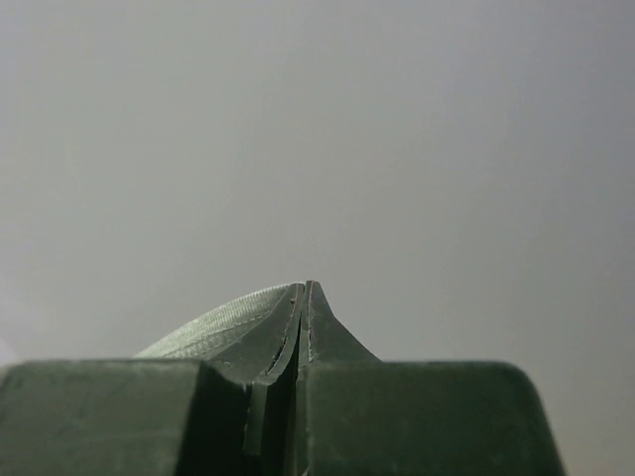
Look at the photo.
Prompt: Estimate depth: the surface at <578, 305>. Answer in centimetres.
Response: 41 centimetres.

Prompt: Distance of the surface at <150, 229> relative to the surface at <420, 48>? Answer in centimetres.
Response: 40 centimetres.

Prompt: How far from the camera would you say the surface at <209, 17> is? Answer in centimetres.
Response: 39 centimetres.

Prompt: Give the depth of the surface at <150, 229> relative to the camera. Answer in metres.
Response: 0.53 metres.

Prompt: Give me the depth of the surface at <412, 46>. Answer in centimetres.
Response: 35 centimetres.

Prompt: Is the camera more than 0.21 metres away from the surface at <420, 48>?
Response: Yes.

